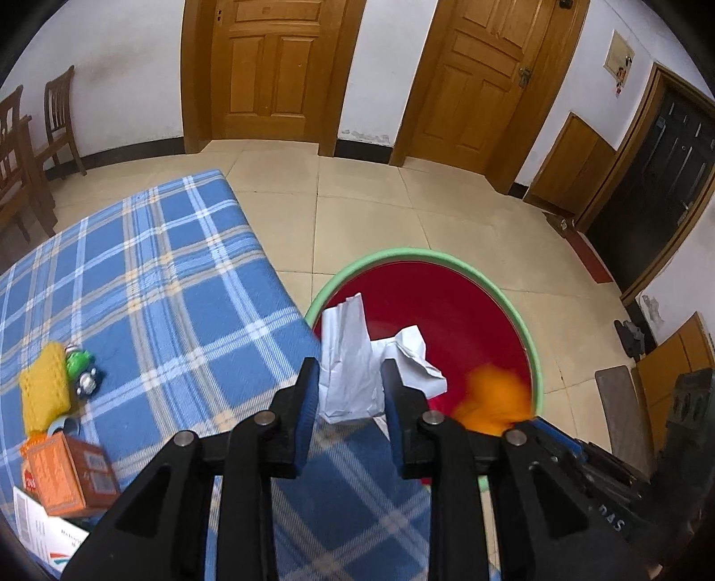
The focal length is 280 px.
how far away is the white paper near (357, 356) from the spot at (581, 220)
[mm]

2731 mm

